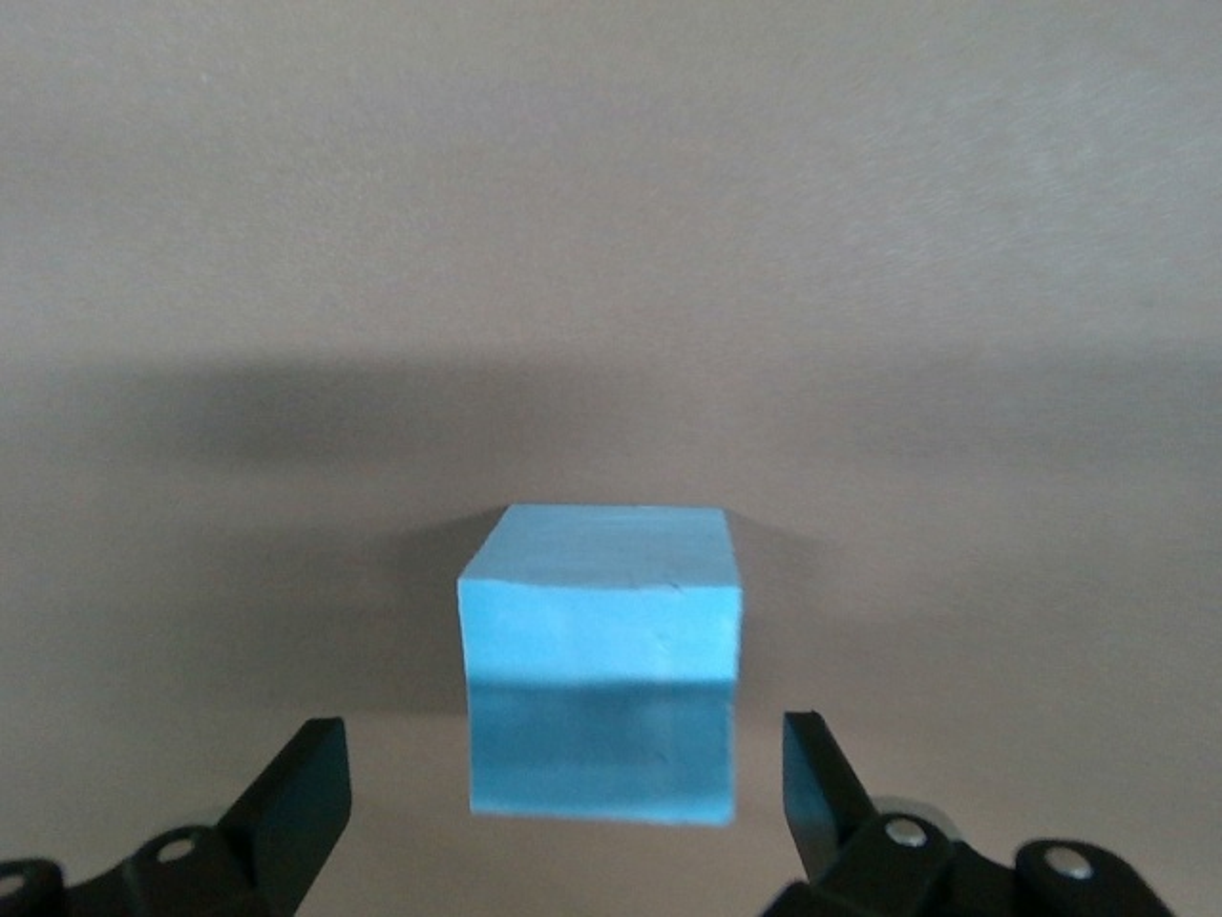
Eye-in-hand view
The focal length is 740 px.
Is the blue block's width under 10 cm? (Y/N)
Y

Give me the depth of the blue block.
~14.0 cm

